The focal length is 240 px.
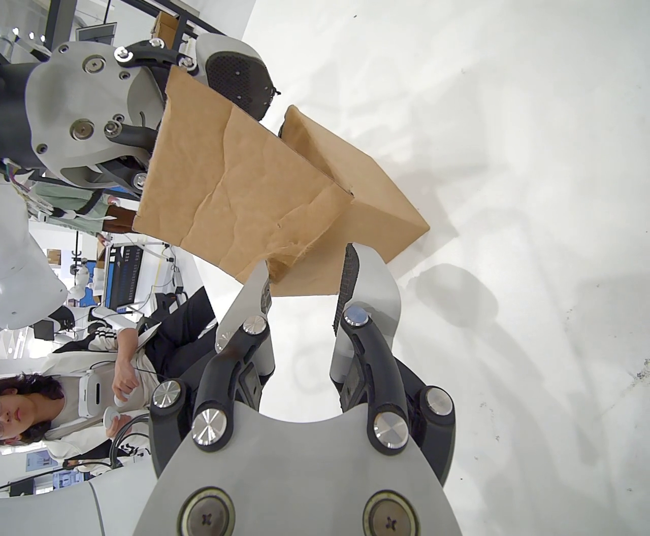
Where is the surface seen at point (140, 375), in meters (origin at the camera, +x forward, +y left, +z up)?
(0.912, 0.635, -0.437)

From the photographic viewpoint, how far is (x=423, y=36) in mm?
159

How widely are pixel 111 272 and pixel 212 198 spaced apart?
8.298ft

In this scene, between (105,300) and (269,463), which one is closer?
(269,463)

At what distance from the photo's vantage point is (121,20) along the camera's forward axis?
8.448 ft

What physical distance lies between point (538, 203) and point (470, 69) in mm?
93

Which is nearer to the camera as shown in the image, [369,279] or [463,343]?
[369,279]

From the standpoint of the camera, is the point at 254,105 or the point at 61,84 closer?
the point at 61,84

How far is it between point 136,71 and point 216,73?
0.131ft

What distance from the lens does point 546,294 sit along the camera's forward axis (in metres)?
0.106

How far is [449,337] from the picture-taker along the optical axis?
138mm

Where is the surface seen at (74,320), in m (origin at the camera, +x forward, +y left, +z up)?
(2.141, 2.104, -0.541)

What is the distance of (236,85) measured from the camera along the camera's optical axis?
0.460 ft

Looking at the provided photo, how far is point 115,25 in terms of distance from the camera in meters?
1.587

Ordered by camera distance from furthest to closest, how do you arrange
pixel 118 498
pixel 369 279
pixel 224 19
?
pixel 224 19
pixel 118 498
pixel 369 279

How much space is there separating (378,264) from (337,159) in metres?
0.064

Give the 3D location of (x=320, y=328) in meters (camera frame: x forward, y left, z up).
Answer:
(0.217, -0.010, -0.061)

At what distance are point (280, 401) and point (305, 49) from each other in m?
0.383

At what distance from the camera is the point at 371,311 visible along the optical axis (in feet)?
0.276

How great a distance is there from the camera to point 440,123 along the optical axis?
0.149 metres

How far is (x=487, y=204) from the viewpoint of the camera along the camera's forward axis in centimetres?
12.7

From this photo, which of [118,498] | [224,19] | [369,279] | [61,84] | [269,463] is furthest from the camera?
[224,19]

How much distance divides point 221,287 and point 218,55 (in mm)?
297
